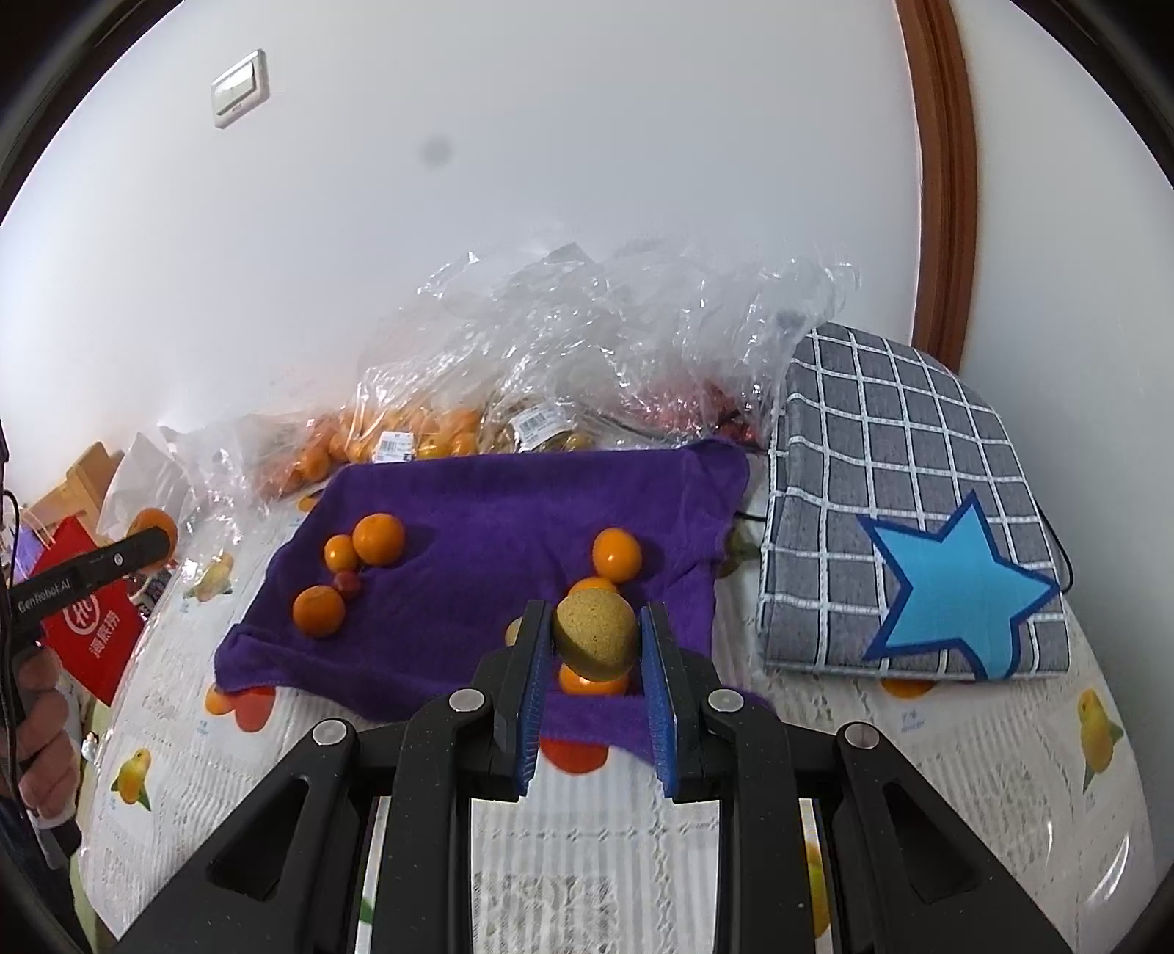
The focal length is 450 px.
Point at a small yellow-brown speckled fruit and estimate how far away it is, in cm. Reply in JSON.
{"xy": [596, 641], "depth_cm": 11.1}
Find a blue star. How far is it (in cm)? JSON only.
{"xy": [963, 597], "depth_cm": 21.3}
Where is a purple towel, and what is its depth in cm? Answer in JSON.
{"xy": [503, 531], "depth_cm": 34.9}
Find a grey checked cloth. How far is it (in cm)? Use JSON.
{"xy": [878, 432], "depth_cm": 31.1}
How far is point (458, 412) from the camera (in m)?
0.442
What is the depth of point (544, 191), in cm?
38.5
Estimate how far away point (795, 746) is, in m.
0.068
